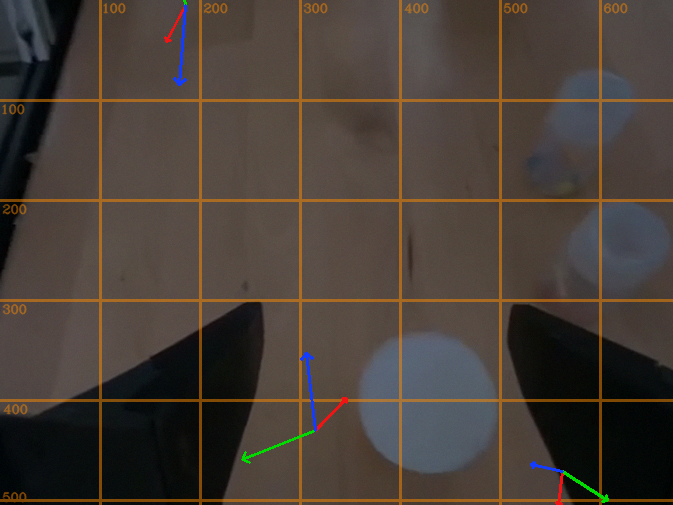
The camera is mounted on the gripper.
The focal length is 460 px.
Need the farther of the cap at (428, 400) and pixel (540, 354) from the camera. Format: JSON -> {"result": "cap at (428, 400)"}
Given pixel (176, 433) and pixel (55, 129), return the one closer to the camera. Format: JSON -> {"result": "pixel (176, 433)"}
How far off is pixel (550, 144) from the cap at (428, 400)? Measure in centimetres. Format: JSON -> {"result_cm": 15.2}
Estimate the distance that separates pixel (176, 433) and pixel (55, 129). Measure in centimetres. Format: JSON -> {"result_cm": 31.1}
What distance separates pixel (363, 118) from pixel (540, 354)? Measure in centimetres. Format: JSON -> {"result_cm": 22.2}
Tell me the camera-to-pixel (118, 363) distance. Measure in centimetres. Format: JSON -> {"result_cm": 22.9}
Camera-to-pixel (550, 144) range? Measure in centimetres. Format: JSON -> {"result_cm": 22.6}
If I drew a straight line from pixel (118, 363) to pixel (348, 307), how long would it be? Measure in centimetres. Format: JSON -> {"result_cm": 11.9}
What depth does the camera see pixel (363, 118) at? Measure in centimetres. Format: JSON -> {"result_cm": 28.6}
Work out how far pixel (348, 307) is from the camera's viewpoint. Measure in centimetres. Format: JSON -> {"result_cm": 23.2}
